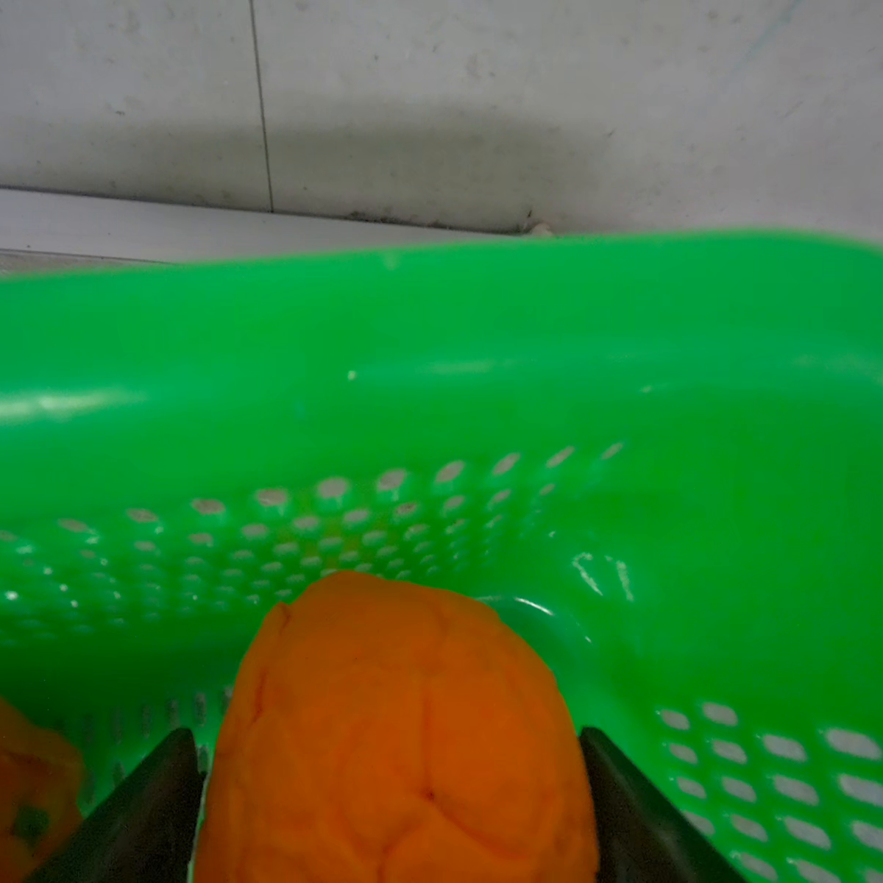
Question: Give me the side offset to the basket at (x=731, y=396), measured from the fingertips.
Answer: Right 0.039 m.

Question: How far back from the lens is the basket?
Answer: Approx. 0.055 m.

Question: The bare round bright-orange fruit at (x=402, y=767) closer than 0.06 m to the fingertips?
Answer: Yes.

